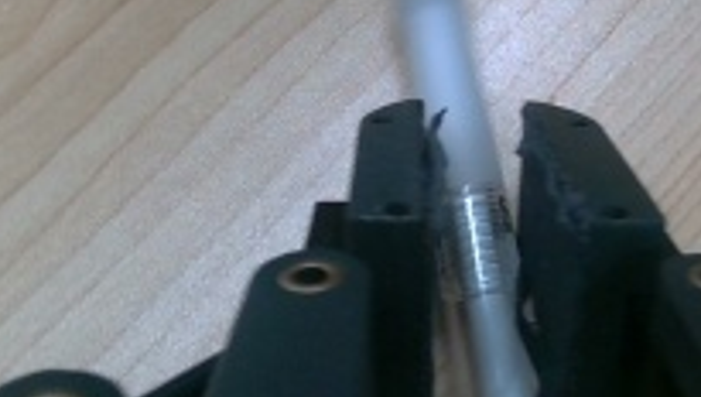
the translucent pen at (456, 162) z distance from camera ... 0.101 m
direct distance the surface at (172, 278)–the translucent pen at (456, 162) ... 0.046 m
depth to the surface at (172, 278) ... 0.114 m
depth to the surface at (159, 172) ... 0.119 m
the surface at (391, 381) distance from the surface at (606, 118) ... 0.062 m
camera-to-surface at (391, 381) distance ... 0.081 m
further back: the surface at (606, 118) or the surface at (312, 337) ... The surface at (606, 118)
